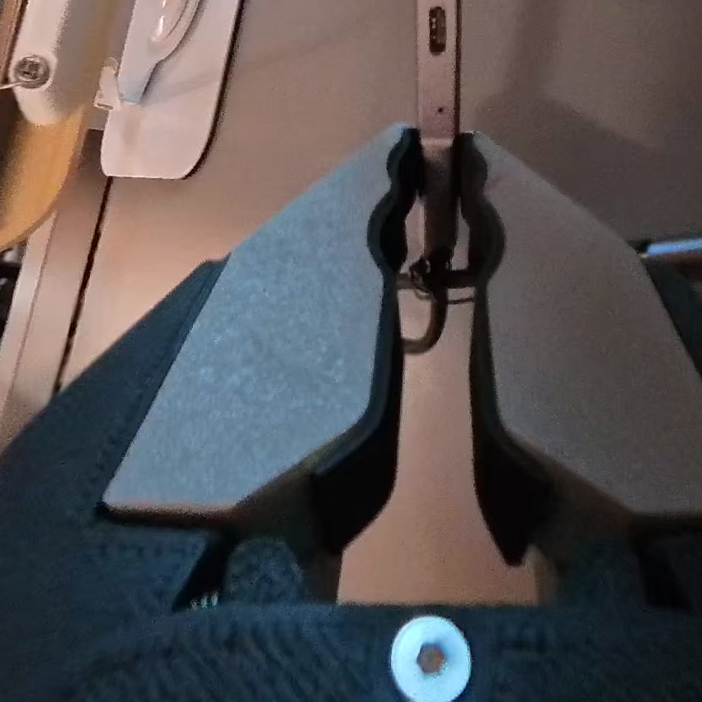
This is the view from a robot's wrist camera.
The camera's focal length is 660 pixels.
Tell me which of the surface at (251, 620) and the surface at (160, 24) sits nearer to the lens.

the surface at (251, 620)

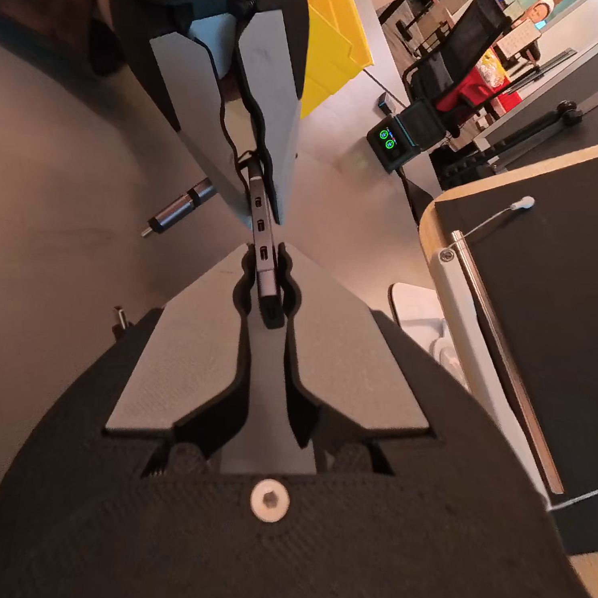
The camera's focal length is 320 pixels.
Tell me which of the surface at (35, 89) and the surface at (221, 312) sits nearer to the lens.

the surface at (221, 312)

